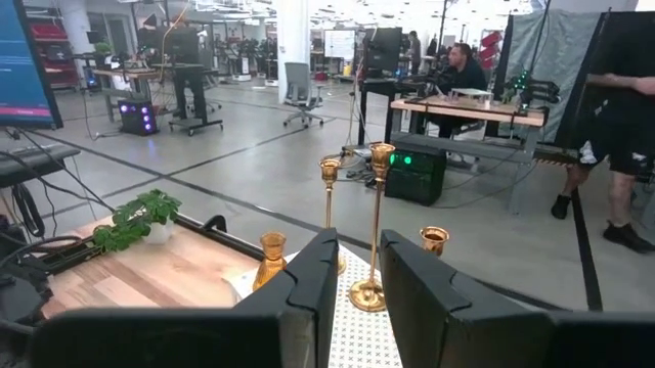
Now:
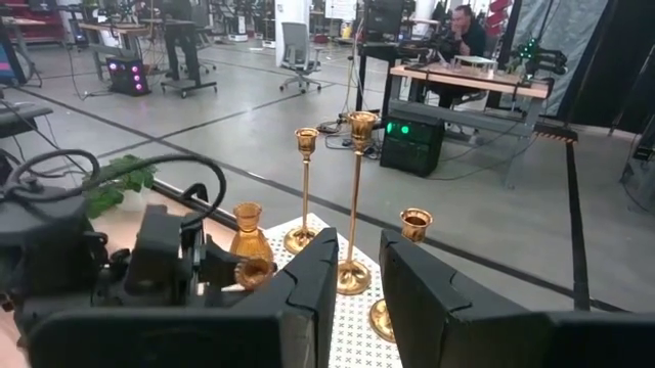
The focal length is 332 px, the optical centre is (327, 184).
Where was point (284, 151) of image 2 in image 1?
[289, 185]
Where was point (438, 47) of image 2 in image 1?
[435, 81]
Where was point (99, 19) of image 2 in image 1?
[113, 66]
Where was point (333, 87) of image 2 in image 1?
[334, 121]
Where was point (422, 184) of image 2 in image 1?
[426, 212]
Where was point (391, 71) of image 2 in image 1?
[391, 104]
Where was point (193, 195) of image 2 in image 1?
[214, 227]
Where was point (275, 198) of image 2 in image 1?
[283, 231]
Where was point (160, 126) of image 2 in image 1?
[168, 163]
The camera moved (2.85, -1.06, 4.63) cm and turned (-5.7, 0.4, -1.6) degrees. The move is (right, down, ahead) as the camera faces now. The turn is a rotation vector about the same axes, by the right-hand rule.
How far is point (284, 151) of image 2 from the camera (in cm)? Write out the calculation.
Same point in image 1: (289, 185)
Lens distortion: small
Corrected for the turn = (289, 185) rotated by (5.7, -0.4, 1.6) degrees = (287, 151)
Parallax in x = 287 - 284 = 3 px, too small to triangulate
Depth by eye ≈ 309.3 cm
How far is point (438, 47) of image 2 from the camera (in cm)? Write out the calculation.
Same point in image 1: (435, 81)
Lens distortion: small
Corrected for the turn = (435, 81) rotated by (5.7, -0.4, 1.6) degrees = (440, 47)
Parallax in x = 440 - 438 = 2 px, too small to triangulate
Depth by eye ≈ 269.6 cm
